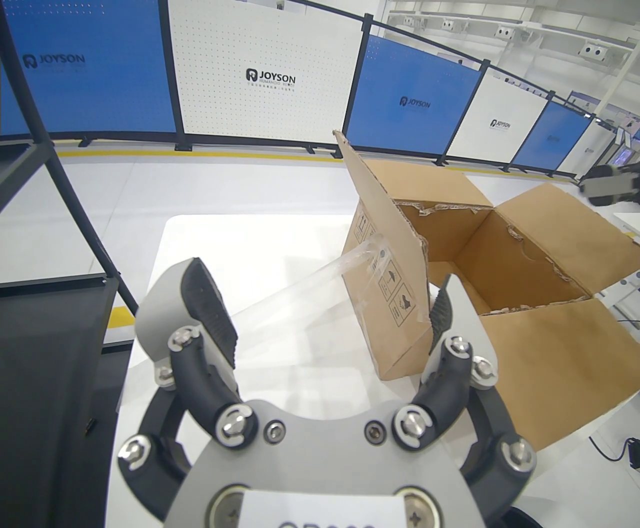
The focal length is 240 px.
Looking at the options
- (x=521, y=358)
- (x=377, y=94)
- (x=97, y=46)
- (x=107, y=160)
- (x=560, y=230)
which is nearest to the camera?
(x=521, y=358)

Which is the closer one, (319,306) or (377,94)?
(319,306)

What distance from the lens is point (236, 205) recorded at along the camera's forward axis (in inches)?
64.45

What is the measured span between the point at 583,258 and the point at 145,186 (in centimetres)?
214.2

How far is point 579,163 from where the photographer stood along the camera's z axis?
360.9cm

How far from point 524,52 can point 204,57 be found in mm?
4502

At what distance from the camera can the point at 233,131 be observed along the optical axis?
2091mm

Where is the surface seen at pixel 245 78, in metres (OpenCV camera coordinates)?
(-0.625, -1.479, 1.822)

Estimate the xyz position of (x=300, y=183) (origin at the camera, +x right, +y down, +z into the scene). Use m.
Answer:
(-0.191, -0.681, 1.988)

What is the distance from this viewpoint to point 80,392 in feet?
1.38

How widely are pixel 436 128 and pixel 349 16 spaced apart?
4.666 feet

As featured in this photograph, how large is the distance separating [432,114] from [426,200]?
8.750 ft

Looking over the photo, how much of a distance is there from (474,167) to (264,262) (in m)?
3.65

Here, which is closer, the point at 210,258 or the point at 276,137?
the point at 210,258

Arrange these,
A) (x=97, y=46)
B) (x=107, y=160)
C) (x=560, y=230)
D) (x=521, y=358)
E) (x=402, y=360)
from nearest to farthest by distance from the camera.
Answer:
(x=521, y=358)
(x=402, y=360)
(x=560, y=230)
(x=97, y=46)
(x=107, y=160)

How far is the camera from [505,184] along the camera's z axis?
9.613 ft

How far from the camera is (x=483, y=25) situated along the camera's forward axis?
304.8cm

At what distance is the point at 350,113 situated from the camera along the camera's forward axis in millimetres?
2240

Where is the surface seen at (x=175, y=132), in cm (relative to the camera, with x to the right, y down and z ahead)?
(-126.1, -112.7, 196.0)

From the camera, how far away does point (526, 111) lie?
2.66 m

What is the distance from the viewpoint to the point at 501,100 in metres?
2.49

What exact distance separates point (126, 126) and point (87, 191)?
29.50 inches
